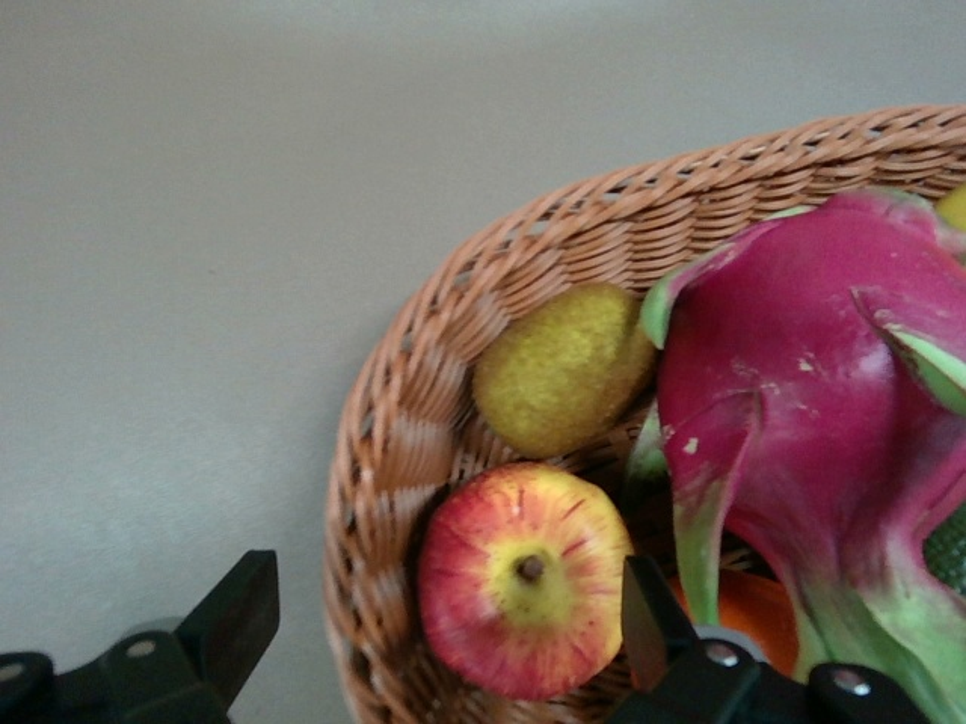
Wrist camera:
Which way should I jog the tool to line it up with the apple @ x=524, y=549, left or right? Right
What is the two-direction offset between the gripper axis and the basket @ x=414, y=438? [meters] Left 0.014 m; up 0.036 m
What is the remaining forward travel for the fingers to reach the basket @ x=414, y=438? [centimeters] 3.4 cm
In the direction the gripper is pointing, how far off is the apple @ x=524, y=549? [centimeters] 0.7 cm
